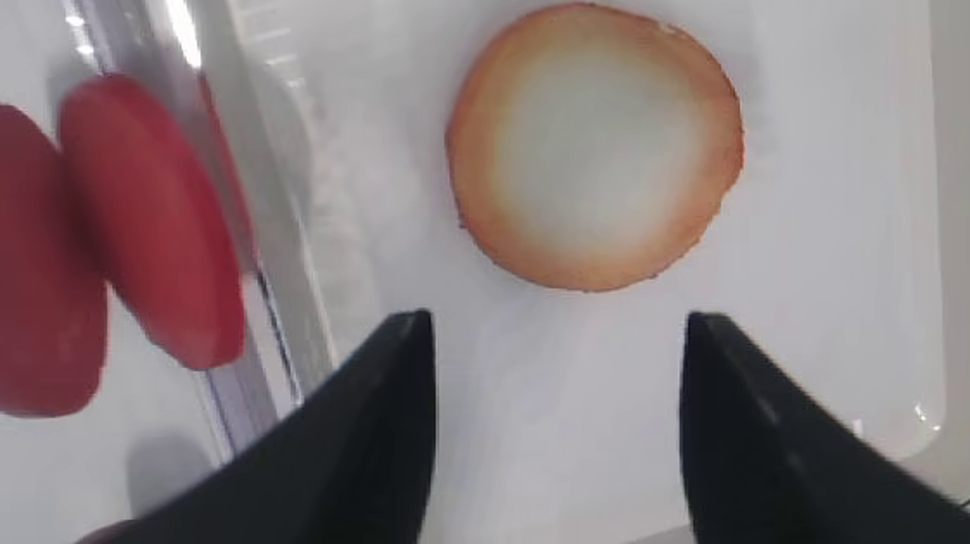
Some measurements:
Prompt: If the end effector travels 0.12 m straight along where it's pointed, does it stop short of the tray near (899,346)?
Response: Yes.

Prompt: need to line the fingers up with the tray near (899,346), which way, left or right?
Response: Right.

